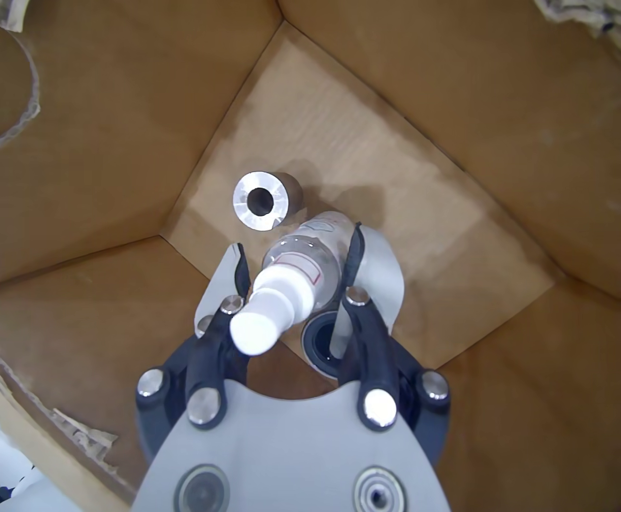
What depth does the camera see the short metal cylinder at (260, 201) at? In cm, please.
15.5 centimetres
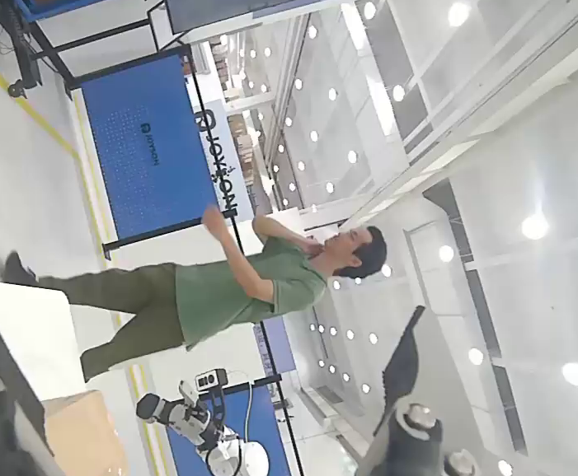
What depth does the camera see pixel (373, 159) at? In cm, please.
610.2 centimetres
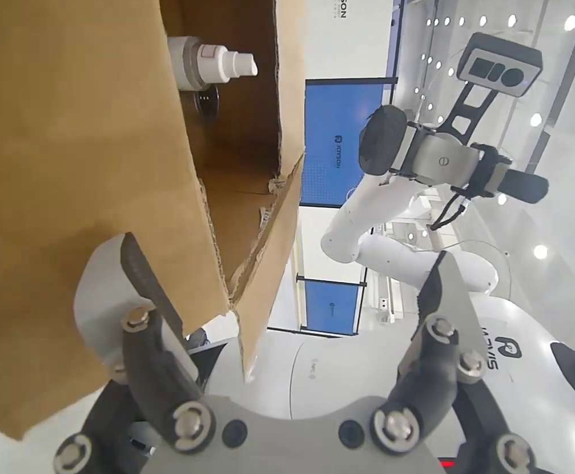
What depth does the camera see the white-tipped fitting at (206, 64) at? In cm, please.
23.8 centimetres
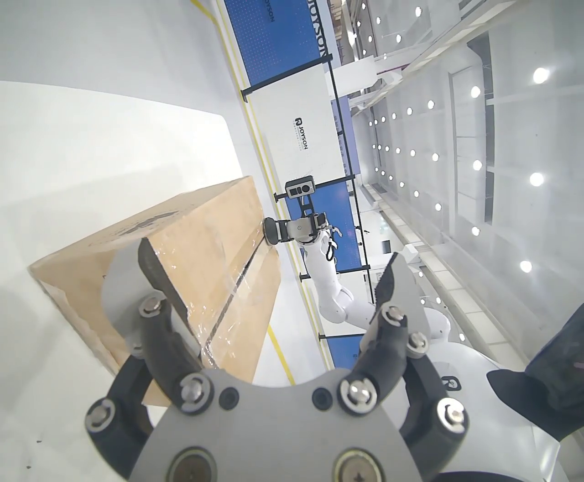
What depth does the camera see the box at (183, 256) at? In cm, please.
20.4 centimetres
